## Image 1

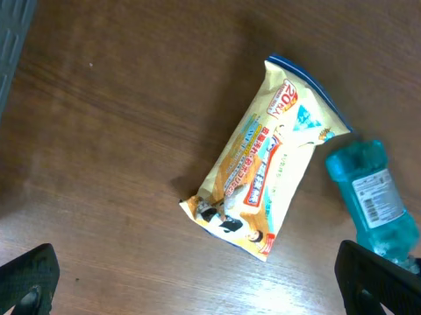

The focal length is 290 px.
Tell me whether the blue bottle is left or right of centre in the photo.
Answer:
right
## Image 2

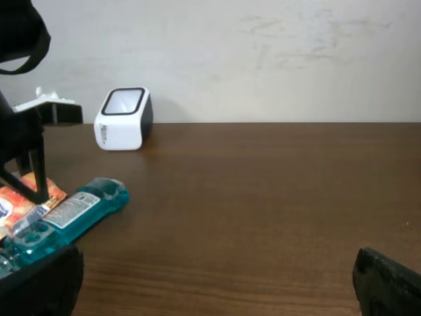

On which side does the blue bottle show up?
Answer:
left
